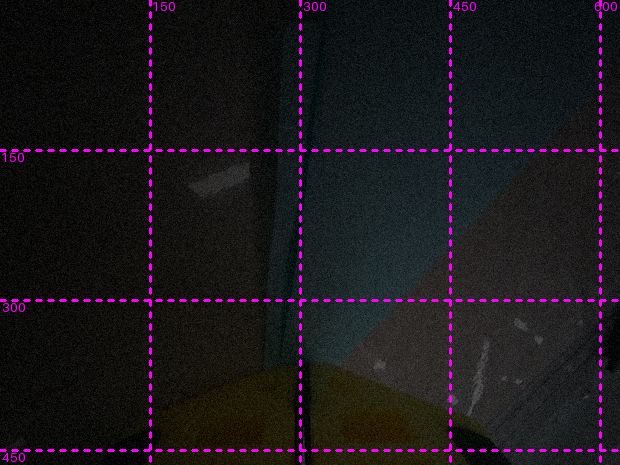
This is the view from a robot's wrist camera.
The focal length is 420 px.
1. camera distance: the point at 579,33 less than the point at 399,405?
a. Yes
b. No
b.
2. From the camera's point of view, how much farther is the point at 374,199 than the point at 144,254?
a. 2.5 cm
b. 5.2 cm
a.
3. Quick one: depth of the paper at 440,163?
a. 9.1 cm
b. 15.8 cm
a.
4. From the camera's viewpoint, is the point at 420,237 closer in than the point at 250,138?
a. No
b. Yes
a.
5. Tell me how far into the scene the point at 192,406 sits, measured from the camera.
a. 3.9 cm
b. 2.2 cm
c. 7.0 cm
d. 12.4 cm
c.
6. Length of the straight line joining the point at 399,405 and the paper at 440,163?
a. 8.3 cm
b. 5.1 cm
b.
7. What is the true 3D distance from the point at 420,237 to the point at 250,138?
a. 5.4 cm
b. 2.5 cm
a.
